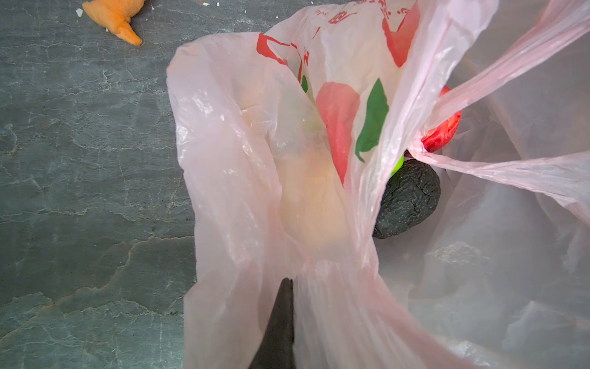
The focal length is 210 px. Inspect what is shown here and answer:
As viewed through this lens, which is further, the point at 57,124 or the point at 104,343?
the point at 57,124

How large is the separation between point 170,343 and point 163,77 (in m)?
0.235

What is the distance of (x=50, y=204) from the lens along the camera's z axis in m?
0.176

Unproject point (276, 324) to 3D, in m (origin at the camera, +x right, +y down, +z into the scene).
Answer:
(-0.006, 0.044, 0.066)

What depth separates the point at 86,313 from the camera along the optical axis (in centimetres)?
16.3

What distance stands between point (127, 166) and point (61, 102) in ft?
0.289

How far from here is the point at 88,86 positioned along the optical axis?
205 mm

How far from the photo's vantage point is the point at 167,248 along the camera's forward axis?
18.3 cm

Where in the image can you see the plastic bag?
[236, 166]

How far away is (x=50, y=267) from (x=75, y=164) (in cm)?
8.1

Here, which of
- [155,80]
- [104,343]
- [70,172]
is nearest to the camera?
[104,343]

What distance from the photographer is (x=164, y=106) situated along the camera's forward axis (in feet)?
0.700

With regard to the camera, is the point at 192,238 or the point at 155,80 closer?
the point at 192,238

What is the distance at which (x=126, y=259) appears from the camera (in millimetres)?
176

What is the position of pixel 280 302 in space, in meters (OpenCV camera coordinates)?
(-0.005, 0.043, 0.075)

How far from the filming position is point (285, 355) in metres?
0.057

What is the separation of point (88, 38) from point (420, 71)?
12.49 inches

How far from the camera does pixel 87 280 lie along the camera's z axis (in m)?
0.168
